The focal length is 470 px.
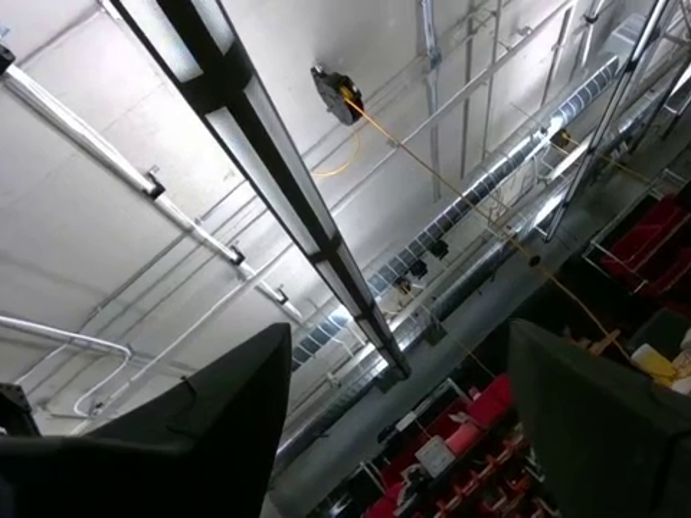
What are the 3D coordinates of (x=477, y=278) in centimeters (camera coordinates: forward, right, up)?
(521.2, 147.9, -21.9)

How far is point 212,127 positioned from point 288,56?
4.021 feet

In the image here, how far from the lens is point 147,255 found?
2.744 metres

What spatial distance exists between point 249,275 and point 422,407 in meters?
2.332

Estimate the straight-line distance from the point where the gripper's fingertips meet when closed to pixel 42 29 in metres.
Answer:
2.079

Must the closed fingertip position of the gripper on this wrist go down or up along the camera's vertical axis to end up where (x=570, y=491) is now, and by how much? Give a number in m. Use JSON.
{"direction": "down", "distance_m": 0.021}

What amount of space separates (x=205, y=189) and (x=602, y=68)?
4.114 m

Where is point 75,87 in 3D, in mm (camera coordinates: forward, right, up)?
(1869, -1080, 689)

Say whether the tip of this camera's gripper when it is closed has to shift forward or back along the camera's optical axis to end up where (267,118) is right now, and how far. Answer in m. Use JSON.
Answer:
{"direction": "forward", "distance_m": 1.375}

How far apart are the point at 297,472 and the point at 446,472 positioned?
10.810 feet

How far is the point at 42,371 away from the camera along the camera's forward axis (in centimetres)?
278.8

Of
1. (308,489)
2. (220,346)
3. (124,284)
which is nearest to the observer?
(124,284)

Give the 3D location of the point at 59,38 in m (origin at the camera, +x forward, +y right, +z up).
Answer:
(1.717, -1.051, 0.813)

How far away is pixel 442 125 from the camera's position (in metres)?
3.822

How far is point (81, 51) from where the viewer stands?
1.794 m

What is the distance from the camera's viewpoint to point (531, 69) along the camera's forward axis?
4.166 meters

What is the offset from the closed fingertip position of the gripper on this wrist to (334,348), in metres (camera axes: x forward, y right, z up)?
(4.807, -0.124, -0.930)

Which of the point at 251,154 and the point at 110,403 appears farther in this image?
the point at 110,403

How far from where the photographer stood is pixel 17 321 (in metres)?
2.317

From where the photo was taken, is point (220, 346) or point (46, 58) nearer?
point (46, 58)

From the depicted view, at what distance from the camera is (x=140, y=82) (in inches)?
79.86

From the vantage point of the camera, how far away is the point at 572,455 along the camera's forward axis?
0.078m

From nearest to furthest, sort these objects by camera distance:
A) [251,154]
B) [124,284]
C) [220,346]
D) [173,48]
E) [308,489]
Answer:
[173,48] < [251,154] < [124,284] < [220,346] < [308,489]

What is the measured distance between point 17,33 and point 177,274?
65.08 inches

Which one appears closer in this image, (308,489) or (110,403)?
(110,403)

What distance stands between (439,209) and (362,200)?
1282 millimetres

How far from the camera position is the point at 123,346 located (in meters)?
3.072
